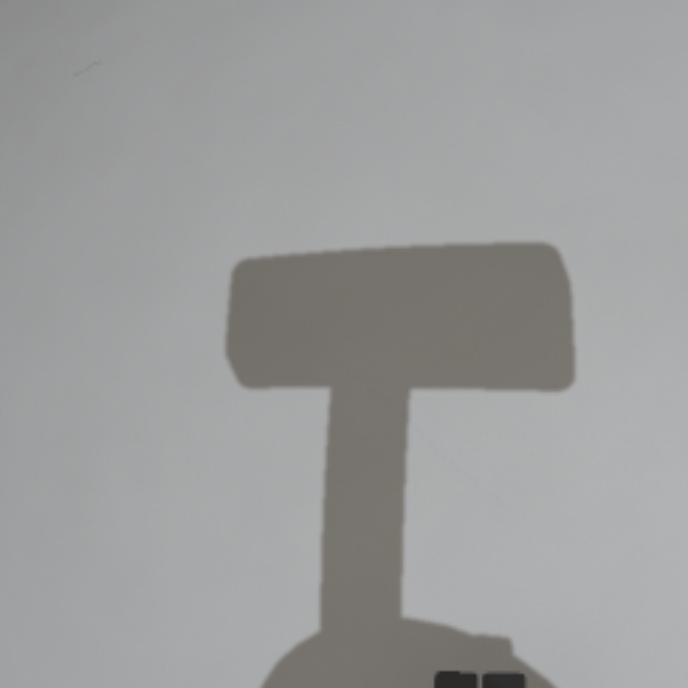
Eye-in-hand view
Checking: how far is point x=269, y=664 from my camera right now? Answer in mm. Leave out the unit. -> 138
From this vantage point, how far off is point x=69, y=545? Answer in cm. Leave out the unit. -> 17.2
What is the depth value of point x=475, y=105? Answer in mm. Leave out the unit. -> 160
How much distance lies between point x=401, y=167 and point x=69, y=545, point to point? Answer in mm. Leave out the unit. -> 129
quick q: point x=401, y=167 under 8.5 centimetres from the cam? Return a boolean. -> False
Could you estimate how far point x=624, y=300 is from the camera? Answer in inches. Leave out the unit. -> 5.1
